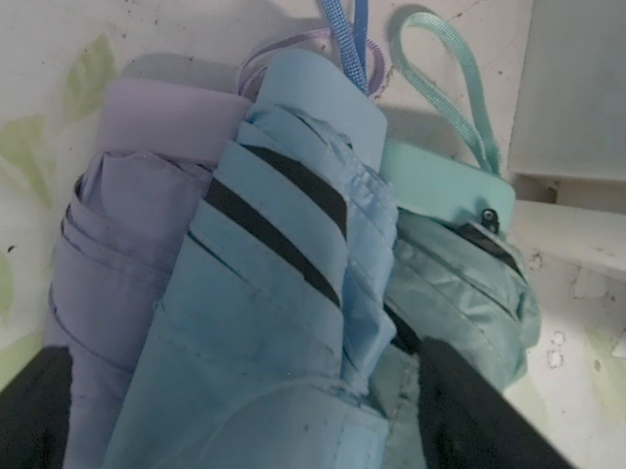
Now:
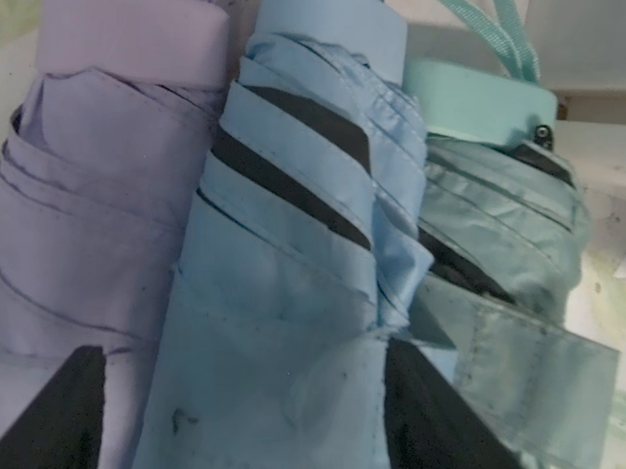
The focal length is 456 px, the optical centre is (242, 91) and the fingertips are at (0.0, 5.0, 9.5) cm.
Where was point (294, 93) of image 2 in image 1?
[284, 154]
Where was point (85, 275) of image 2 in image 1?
[130, 326]
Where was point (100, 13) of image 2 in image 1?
[151, 103]
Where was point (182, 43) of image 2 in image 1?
[215, 128]
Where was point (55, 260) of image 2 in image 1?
[107, 312]
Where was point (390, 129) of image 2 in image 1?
[365, 205]
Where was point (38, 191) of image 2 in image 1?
[95, 251]
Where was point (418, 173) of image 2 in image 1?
[387, 249]
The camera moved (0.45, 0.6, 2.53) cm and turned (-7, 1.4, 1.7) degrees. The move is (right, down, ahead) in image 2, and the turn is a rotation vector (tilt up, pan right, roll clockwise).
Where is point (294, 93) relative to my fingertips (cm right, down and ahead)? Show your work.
In image 1: (284, 154)
Lens distortion: small, but non-square pixels can throw off triangulation
Depth by eye ≈ 11.2 cm
Right of the camera = (x − centre x) × depth / focal length = (294 − 242) × 11.2 / 456 = 1.3 cm
Down from the camera = (y − centre y) × depth / focal length = (93 − 91) × 11.2 / 456 = 0.0 cm
Offset = (right, down, depth) − fingertips = (1.3, 0.0, 11.2) − (0.0, 5.0, 9.5) = (1.3, -5.0, 1.7) cm
If I closed now, would that point be between the fingertips? no
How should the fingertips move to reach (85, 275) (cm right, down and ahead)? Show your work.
In image 1: (130, 326)
Lens distortion: small
With the camera's turn undone = (130, 326) rotated by (7, -1.4, -1.7) degrees = (130, 264)
Shift in x = 130 − 85 = 45 px
Pixels from centre = 130 − 242 = -112 px
Depth = (focal length × move right − pixels from centre × move ahead) / shift = (456 × 0.45 − (-112) × 2.53) / 45 = (205.2 − (-283.36)) / 45 = 488.56 / 45 = 10.9 cm
Right of the camera ≈ -3.7 cm
Down from the camera ≈ 4.1 cm
Offset = (right, down, depth) − fingertips = (-3.7, 4.1, 10.9) − (0.0, 5.0, 9.5) = (-3.7, -0.9, 1.4) cm
If I closed now, would that point be between the fingertips? no
